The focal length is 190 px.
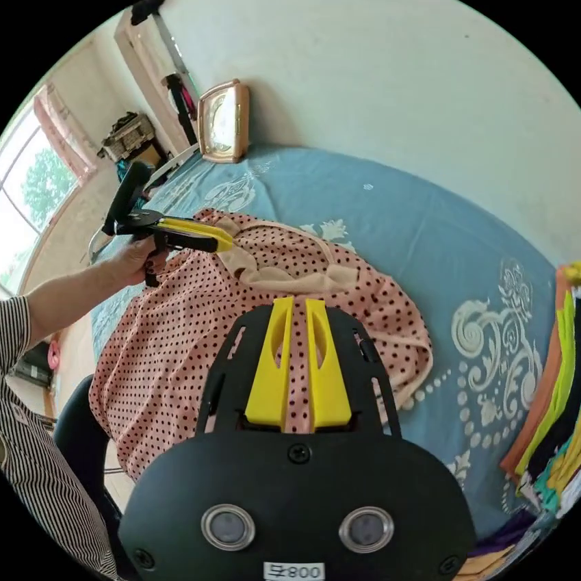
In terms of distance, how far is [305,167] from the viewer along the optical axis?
575mm

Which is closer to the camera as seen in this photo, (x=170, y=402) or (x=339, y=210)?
(x=170, y=402)

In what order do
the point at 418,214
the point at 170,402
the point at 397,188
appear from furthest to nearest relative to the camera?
the point at 397,188 → the point at 418,214 → the point at 170,402

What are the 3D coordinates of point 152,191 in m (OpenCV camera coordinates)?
(-1.711, -1.254, 1.876)

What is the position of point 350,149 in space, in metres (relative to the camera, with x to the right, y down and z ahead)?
(0.200, -0.496, 0.552)

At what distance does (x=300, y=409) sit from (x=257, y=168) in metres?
0.786

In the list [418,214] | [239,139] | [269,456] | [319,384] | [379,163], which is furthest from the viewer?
[239,139]

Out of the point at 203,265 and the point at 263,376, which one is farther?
the point at 203,265

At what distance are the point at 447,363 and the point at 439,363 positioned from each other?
1.6 cm

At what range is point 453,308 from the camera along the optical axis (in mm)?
261

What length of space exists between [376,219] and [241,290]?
13.02 inches

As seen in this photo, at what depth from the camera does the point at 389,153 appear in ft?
1.526

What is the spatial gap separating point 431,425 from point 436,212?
1.474ft

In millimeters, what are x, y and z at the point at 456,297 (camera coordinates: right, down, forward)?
(300, 6, 267)

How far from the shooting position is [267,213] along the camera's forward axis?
0.497 m

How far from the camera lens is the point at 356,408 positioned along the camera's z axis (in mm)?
57

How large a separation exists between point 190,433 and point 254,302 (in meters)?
0.276

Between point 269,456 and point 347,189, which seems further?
point 347,189

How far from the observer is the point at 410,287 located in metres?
0.302

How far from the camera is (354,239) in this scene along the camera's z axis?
0.381 meters

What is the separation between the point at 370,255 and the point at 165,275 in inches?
20.52

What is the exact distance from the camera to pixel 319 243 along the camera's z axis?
0.373 metres

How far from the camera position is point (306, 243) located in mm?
399
